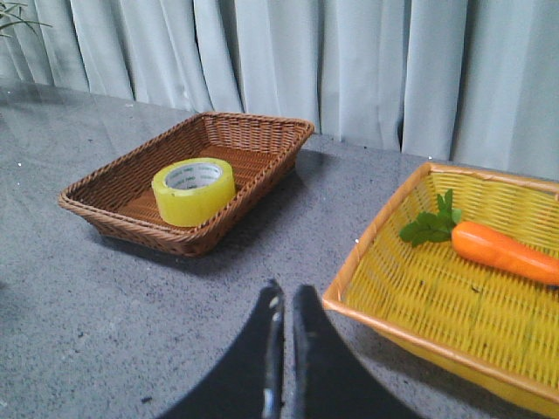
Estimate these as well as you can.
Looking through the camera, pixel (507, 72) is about 0.589 m away.
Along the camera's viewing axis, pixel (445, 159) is 0.705 m out.
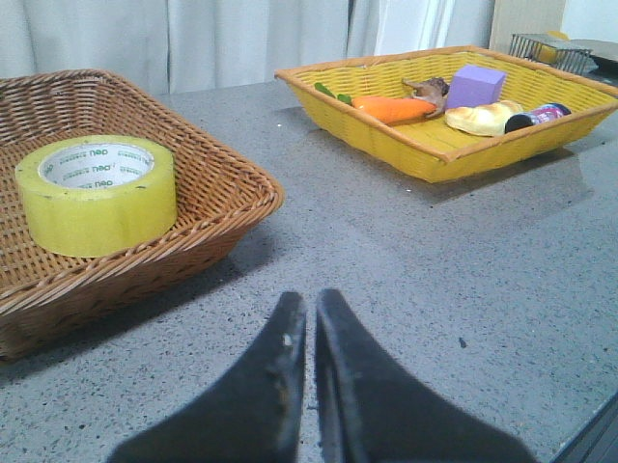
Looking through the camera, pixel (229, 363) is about 0.300 m away.
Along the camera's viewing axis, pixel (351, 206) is 0.470 m out.
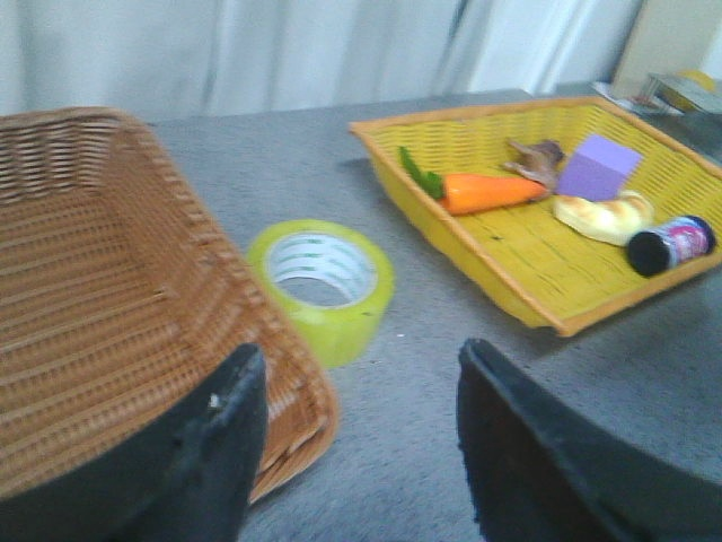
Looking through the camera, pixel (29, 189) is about 0.430 m away.
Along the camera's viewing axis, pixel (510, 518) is 0.085 m out.
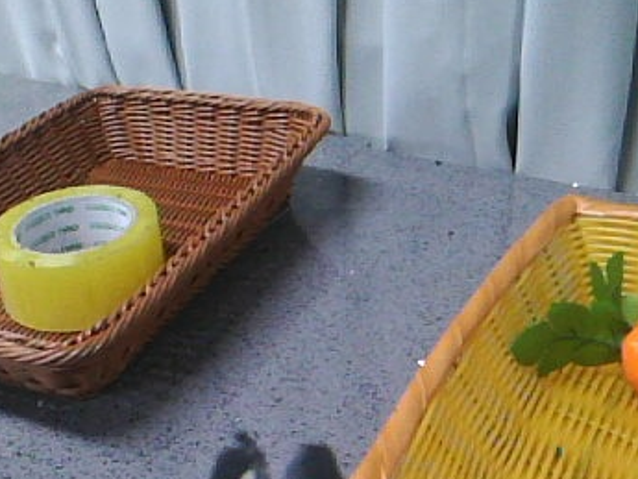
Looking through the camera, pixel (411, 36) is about 0.717 m away.
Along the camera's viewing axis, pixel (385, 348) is 0.553 m out.
